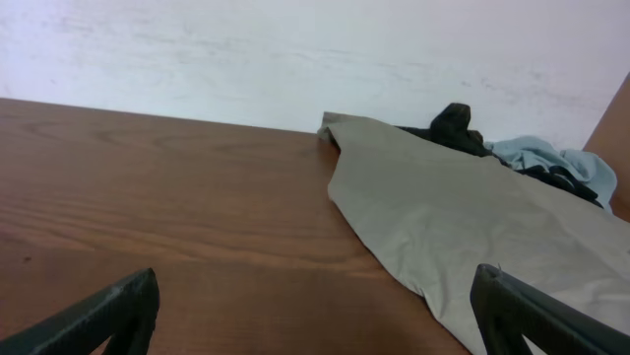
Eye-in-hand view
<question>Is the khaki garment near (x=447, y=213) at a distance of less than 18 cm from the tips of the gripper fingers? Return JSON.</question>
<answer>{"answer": false}</answer>
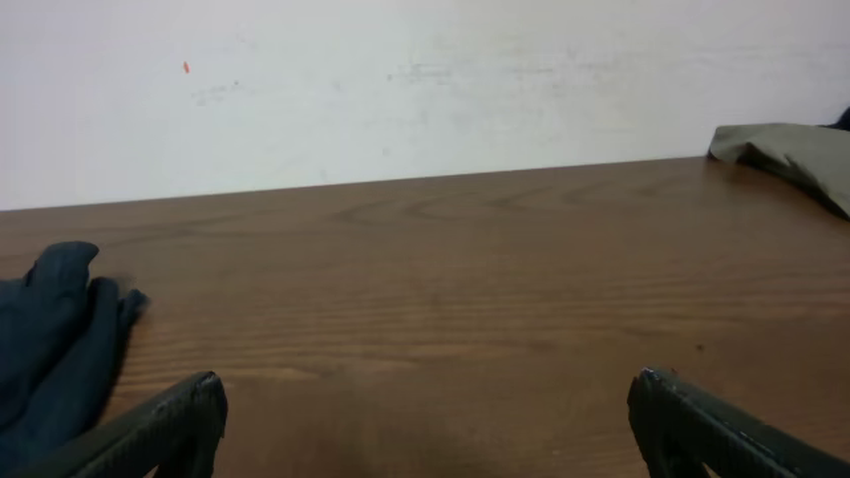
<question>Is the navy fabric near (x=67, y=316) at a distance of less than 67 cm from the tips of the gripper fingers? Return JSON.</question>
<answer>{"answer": true}</answer>
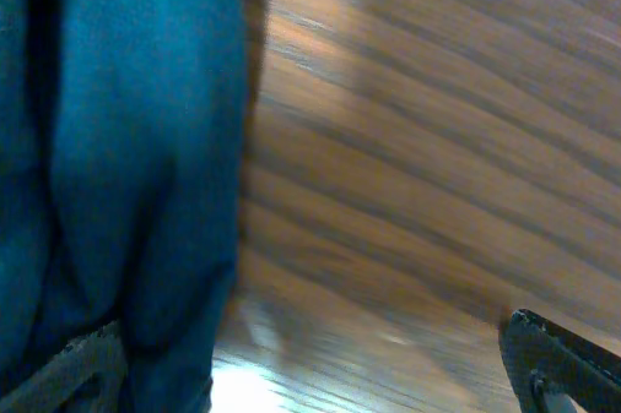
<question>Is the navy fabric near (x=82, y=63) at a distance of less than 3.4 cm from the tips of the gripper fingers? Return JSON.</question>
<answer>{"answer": false}</answer>
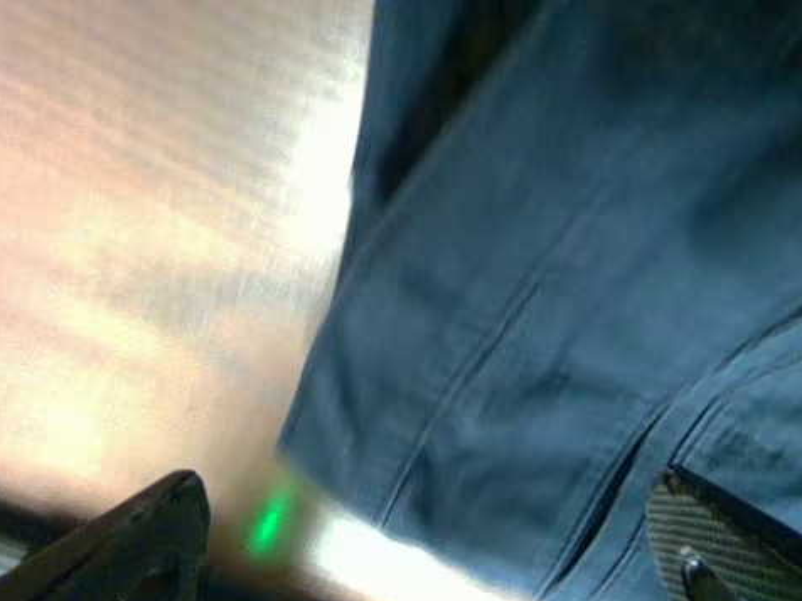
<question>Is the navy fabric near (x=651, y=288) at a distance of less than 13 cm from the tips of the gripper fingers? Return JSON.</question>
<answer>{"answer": true}</answer>
